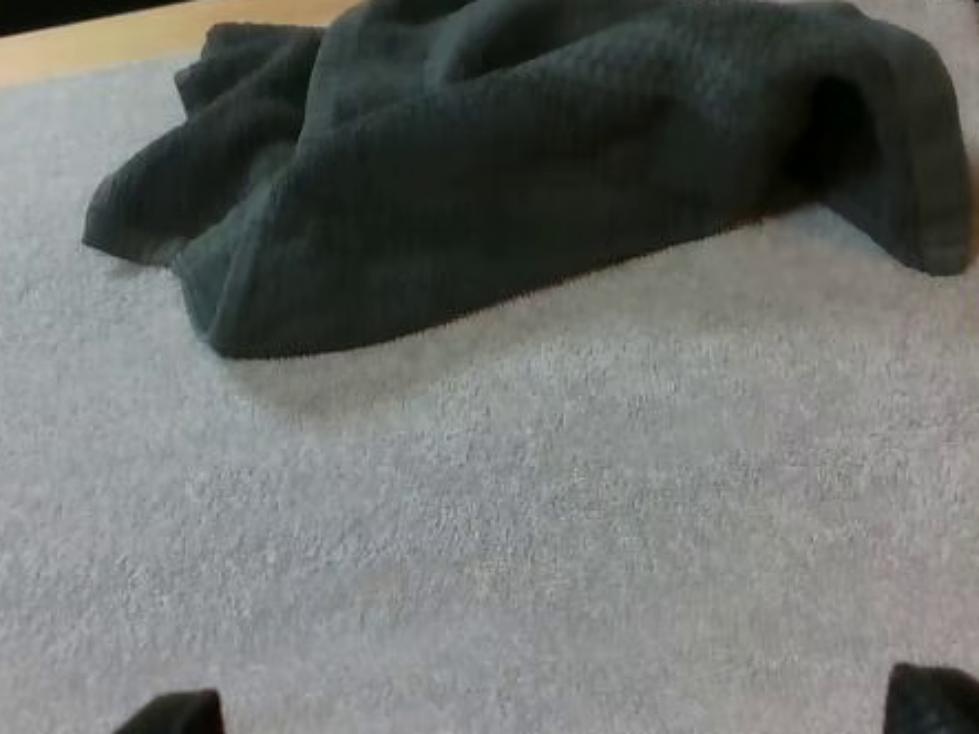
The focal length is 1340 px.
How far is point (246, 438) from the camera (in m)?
0.489
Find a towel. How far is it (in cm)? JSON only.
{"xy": [531, 142], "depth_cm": 49.7}
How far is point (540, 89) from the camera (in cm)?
48.9
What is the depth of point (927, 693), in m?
0.108
